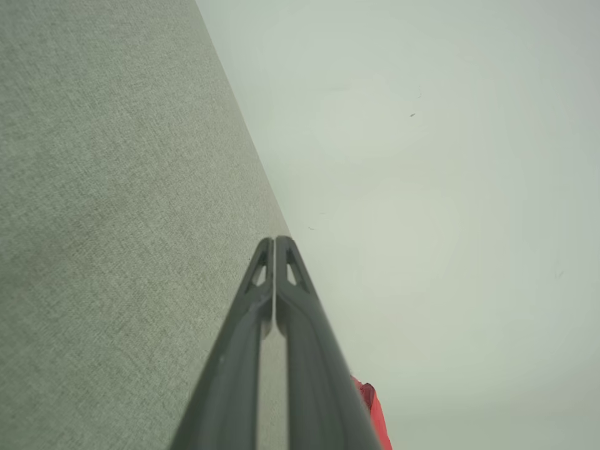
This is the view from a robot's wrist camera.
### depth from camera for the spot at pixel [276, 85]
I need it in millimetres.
534 millimetres

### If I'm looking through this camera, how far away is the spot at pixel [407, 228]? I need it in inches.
26.6 inches

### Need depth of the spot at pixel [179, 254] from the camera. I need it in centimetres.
20.9 centimetres

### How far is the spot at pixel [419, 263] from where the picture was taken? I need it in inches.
28.3 inches

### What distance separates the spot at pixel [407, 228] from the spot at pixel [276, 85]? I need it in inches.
15.6 inches

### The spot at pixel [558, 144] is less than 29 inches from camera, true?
Yes

